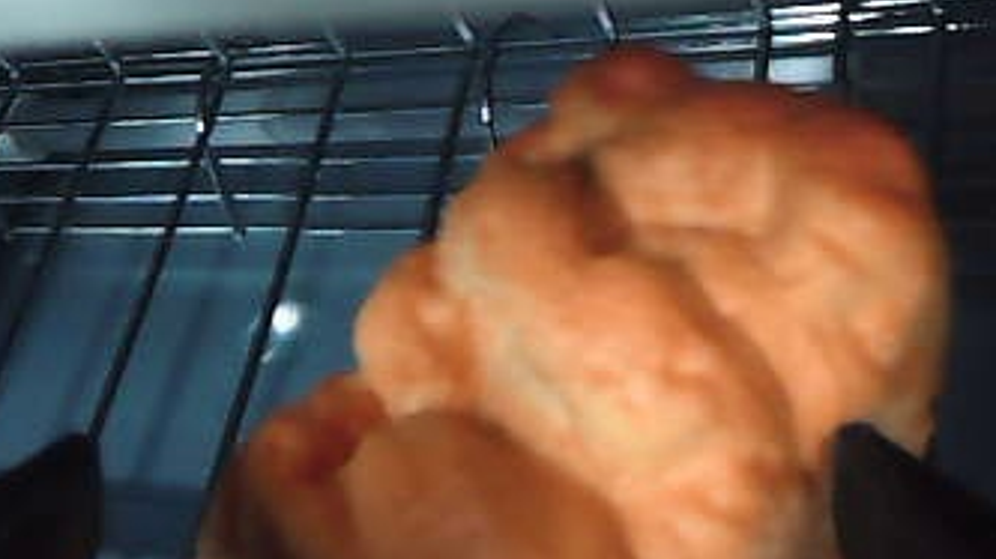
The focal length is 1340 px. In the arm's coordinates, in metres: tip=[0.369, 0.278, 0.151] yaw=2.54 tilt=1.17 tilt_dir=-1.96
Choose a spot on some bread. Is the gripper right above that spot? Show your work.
Bread: pixel (650, 396)
Spot straight below the gripper: (474, 475)
Offset right in the image ~ 0.020 m
Offset up in the image ~ -0.002 m
Image right, in the arm's axes = (cos(yaw), sin(yaw)) = (cos(2.54), sin(2.54)) = (-0.824, 0.566)
Image up, in the arm's axes = (-sin(yaw), cos(yaw)) = (-0.566, -0.824)
Move = offset right * image right + offset up * image up = 0.020 * (-0.824, 0.566) + (-0.002) * (-0.566, -0.824) = (-0.015, 0.013) m
Target = tip + move = (0.369, 0.278) + (-0.015, 0.013) = (0.354, 0.291) m
Length of the move = sqrt((-0.015)**2 + 0.013**2) = 0.01985 m
Lined up (within 0.02 m)? 0.01985 < 0.02, so yes
